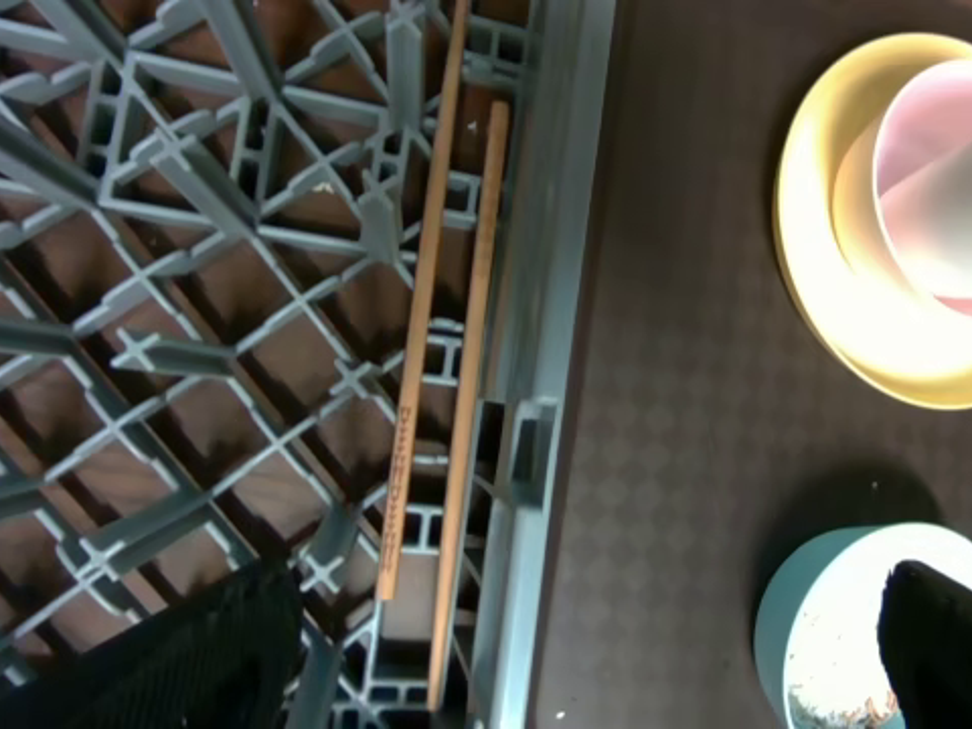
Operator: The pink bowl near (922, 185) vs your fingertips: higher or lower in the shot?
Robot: The pink bowl near (922, 185) is higher in the shot.
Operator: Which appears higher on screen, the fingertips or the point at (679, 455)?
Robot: In the photo, the point at (679, 455) appears higher than the fingertips.
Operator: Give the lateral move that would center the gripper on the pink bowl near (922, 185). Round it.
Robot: About 15 centimetres to the right.
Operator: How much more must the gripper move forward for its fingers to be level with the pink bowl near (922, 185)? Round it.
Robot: Approximately 22 centimetres.
